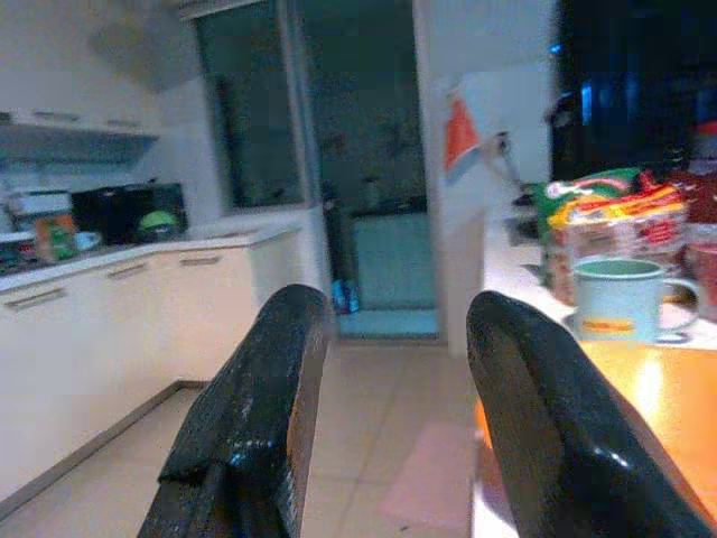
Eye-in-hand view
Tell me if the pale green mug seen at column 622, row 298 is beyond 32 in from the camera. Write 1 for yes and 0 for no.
0
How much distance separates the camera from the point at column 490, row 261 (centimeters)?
I'd say 87.1 cm.
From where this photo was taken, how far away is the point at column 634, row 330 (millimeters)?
Depth: 448 mm.
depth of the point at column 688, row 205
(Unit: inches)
The camera is 22.0 in from the point at column 688, row 205.
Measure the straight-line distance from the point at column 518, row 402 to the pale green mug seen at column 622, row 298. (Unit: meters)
Approximately 0.436 m.
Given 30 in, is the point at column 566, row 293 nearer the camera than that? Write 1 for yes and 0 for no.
1
